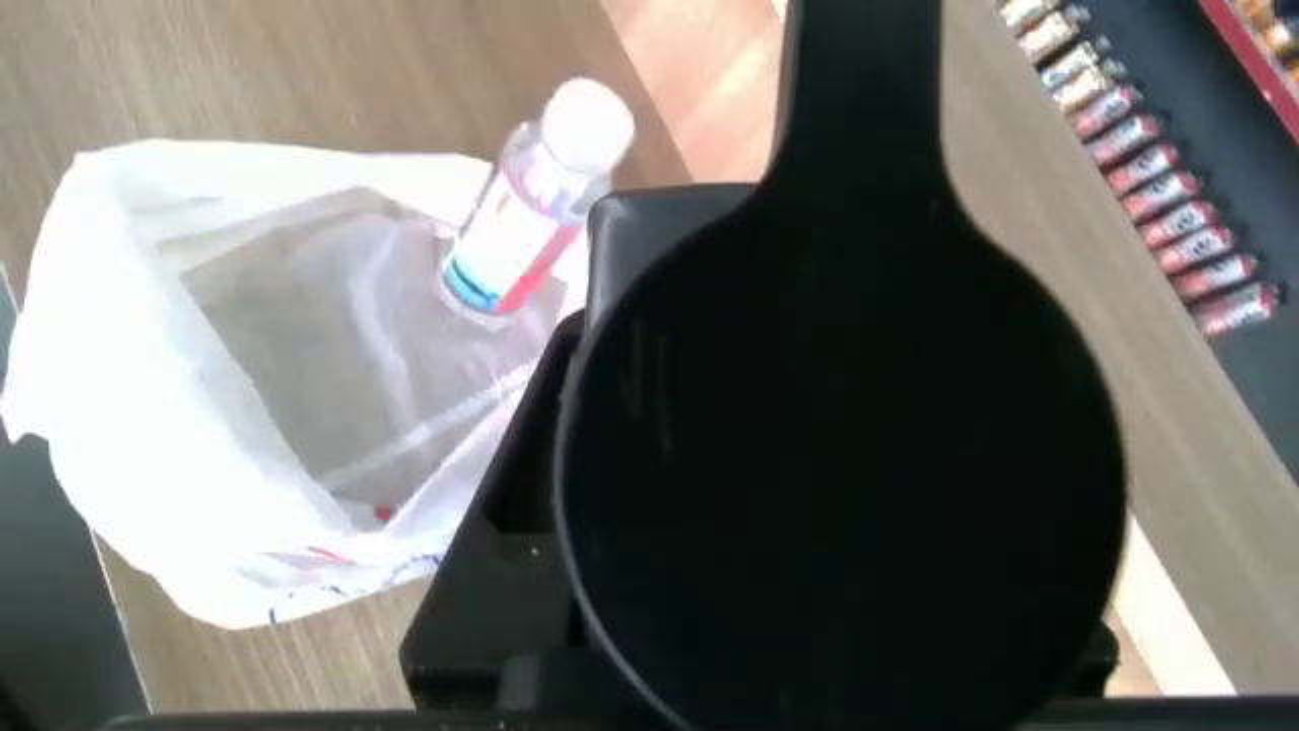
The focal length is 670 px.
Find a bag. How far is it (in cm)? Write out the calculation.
Pixel: (264, 386)
Edge pixels: (141, 570), (367, 157)
Size in pixels = √((367 - 141)² + (570 - 157)²) = 471 px
Actual size ≈ 24.0 cm
Distance = focal length · actual size / size in pixels = 670 · 24.0 / 471 = 34.1 cm
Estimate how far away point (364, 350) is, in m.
0.379
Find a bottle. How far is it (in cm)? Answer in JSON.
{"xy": [565, 149], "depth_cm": 31.2}
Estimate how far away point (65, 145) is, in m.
0.343
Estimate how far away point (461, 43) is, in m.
0.502
